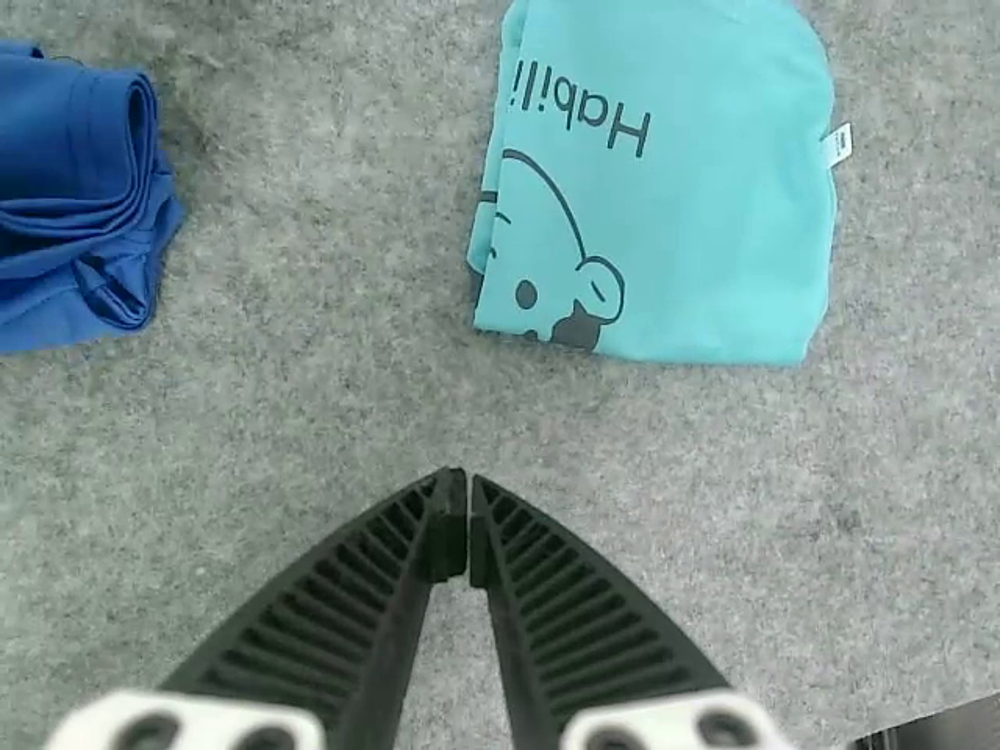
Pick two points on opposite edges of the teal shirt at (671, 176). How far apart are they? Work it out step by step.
True size ≈ 15.0 cm
Endpoints: (486, 158), (834, 192)
Size in pixels = sqrt((834 - 486)^2 + (192 - 158)^2) = 350 px
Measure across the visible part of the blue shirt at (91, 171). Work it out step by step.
True size ≈ 8.8 cm
Endpoints: (91, 67), (91, 339)
Size in pixels = 339 - 67 = 272 px
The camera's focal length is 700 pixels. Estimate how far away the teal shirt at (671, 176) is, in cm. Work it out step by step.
Distance from the camera = focal length * true size / size in pixels = 700 * 15.0 / 350 = 30.0 cm
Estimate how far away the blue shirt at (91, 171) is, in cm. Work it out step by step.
Distance from the camera = focal length * true size / size in pixels = 700 * 8.8 / 272 = 22.6 cm
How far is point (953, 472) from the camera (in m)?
0.350
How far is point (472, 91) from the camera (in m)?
0.294
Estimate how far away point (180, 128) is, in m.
0.265
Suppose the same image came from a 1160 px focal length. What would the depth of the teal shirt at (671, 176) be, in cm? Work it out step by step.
Distance from the camera = focal length * true size / size in pixels = 1160 * 15.0 / 350 = 49.7 cm
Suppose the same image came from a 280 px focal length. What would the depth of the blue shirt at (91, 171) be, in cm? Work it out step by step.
Distance from the camera = focal length * true size / size in pixels = 280 * 8.8 / 272 = 9.1 cm
